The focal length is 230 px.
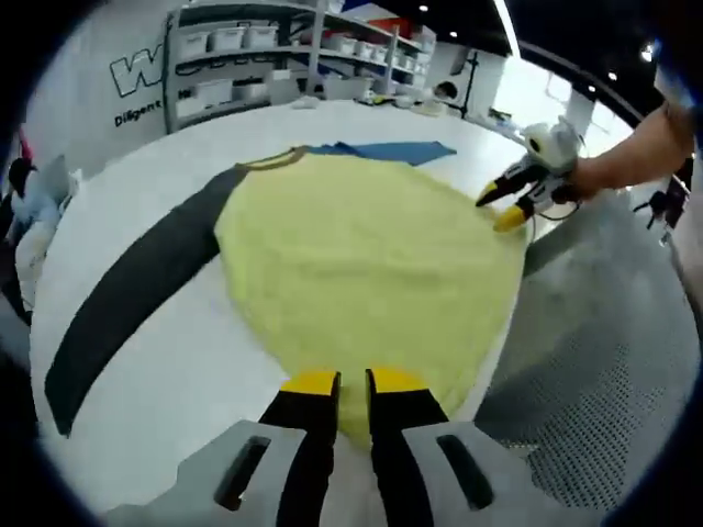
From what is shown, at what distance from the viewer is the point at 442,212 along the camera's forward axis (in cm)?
29.8

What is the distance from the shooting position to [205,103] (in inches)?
56.48

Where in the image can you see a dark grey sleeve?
[132, 286]

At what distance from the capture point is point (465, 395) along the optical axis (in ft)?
0.435

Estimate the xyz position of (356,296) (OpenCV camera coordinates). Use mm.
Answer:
(0, 27, 186)

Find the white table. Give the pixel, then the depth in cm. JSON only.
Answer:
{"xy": [176, 362], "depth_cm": 12.2}

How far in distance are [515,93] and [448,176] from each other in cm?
568.2

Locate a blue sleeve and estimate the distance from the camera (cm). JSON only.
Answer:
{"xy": [379, 152], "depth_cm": 44.7}

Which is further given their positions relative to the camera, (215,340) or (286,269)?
(286,269)

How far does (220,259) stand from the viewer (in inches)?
7.76

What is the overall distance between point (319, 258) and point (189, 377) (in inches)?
5.94

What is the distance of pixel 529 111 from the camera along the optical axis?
324.4 cm

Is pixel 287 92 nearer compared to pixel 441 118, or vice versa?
pixel 441 118

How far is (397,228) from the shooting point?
0.845 feet

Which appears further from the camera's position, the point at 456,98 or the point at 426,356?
the point at 456,98

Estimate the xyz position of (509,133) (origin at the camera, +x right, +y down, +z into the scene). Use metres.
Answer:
(1.970, -1.665, 2.181)

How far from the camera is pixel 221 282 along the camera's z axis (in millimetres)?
179

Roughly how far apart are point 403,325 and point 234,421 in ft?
0.457

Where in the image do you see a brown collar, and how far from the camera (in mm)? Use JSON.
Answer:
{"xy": [275, 160], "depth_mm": 365}

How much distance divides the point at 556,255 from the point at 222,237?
0.410 meters

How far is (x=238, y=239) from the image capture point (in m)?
0.215
